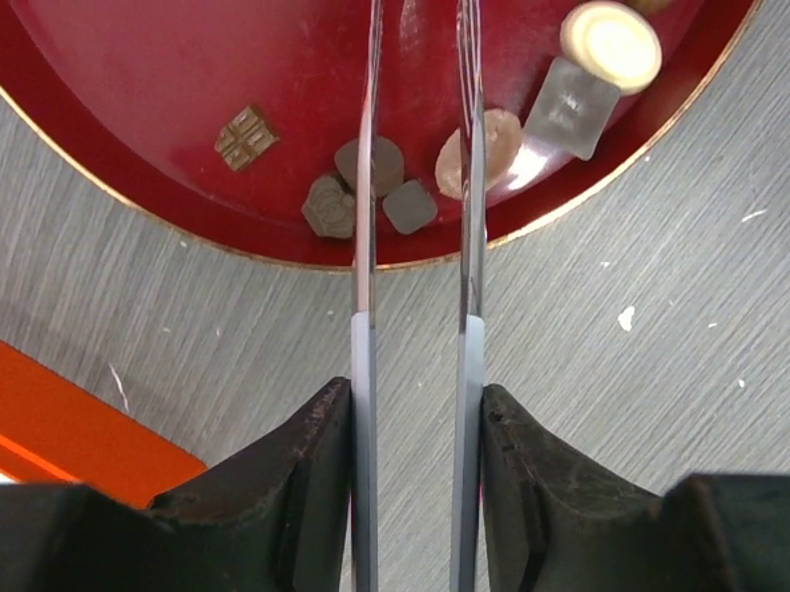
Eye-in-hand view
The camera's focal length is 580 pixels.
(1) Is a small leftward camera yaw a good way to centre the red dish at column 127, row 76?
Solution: Yes.
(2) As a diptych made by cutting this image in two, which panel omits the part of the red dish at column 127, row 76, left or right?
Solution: Right.
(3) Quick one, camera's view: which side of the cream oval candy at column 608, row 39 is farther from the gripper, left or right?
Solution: Right.
